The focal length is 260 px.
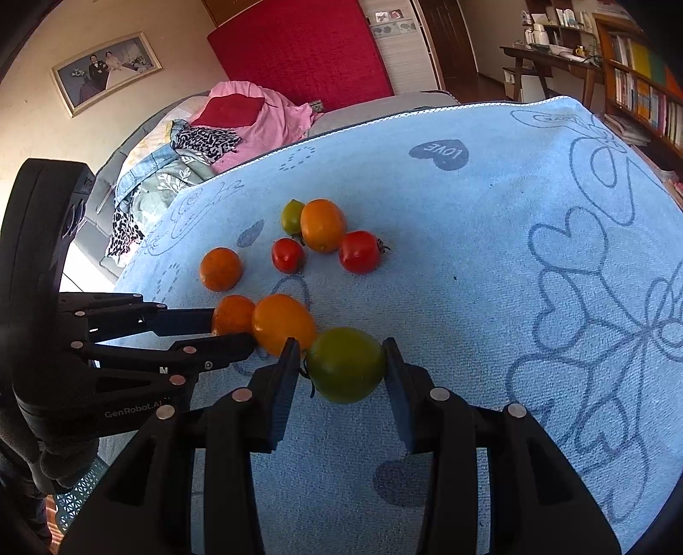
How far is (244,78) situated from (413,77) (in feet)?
6.529

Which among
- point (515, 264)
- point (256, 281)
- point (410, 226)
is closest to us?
point (515, 264)

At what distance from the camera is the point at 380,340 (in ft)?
0.476

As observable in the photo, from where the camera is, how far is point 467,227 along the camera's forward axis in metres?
0.168

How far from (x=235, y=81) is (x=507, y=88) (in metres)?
2.635

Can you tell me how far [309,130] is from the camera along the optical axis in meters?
1.642

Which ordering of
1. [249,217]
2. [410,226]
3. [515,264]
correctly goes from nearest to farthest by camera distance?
[515,264]
[410,226]
[249,217]

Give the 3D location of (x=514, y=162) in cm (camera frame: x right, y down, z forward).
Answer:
(16.1, -10.8, 18.4)

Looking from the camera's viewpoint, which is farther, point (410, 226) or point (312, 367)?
point (410, 226)

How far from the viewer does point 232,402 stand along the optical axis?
7.3 centimetres

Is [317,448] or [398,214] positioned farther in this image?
[398,214]

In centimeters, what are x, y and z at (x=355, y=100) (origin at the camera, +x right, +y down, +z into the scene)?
(19.1, -195.9, 238.1)

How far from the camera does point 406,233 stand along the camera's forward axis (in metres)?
0.185

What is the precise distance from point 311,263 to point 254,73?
3.335 m

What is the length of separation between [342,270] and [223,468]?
15.2 cm

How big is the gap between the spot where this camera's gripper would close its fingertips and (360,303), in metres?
0.043

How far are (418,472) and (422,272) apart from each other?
0.384ft

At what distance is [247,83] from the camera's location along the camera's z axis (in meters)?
1.565

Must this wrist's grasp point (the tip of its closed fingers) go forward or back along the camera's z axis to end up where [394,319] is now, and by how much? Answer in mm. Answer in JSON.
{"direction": "forward", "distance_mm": 20}

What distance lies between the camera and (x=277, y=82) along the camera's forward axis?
2339 mm

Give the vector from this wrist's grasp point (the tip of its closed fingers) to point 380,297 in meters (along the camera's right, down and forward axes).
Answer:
(0.025, -0.026, 0.033)

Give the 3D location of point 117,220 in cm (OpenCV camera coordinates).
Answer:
(-128.7, -34.5, 109.6)

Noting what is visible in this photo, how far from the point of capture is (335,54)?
2.006 m

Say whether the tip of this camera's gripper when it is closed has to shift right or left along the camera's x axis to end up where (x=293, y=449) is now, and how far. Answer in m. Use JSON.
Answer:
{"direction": "left", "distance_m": 0.025}

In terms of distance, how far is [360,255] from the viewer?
166mm

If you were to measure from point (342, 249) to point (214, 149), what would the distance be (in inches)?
46.33

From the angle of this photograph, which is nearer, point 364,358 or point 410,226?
point 364,358
